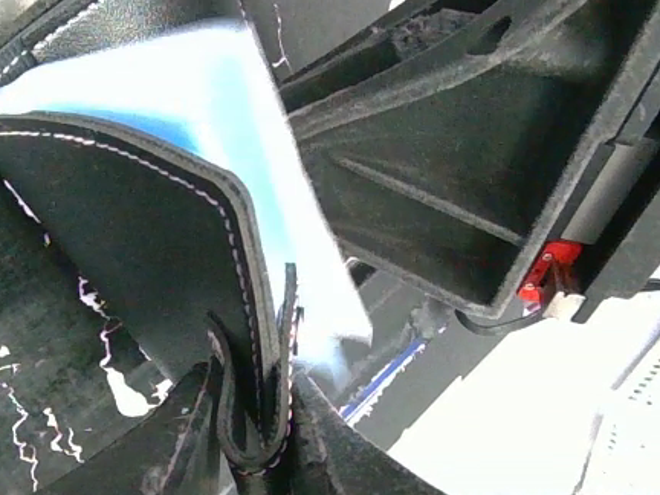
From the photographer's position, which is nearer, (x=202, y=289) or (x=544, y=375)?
(x=202, y=289)

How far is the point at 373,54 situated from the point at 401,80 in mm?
31

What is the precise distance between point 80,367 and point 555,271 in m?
0.131

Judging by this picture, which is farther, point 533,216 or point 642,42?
point 533,216

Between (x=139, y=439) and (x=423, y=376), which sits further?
(x=423, y=376)

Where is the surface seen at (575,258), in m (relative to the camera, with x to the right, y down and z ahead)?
(0.056, 0.003, 0.158)

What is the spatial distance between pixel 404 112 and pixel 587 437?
62.3 cm

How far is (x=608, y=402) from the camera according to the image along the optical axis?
654 millimetres

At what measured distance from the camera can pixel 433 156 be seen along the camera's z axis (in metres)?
0.151

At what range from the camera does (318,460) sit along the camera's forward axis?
0.292 feet

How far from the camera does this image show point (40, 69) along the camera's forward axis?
14.7cm

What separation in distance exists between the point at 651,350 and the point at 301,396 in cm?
67.3

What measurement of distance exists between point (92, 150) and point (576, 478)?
71.5cm

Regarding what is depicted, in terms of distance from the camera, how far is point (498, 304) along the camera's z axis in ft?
0.523

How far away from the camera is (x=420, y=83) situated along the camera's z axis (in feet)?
0.449

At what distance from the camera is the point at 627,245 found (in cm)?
14.3

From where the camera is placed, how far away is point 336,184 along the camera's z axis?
0.162 meters

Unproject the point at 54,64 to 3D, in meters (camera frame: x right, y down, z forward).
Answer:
(-0.063, -0.042, 0.148)

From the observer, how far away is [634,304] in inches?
23.98

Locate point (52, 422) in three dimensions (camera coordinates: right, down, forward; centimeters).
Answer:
(-8.2, 5.2, 18.5)

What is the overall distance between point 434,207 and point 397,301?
160mm

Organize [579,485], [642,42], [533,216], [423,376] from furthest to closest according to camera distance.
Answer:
[579,485] > [423,376] > [533,216] > [642,42]

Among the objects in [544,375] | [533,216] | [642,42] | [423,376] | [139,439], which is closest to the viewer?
[139,439]
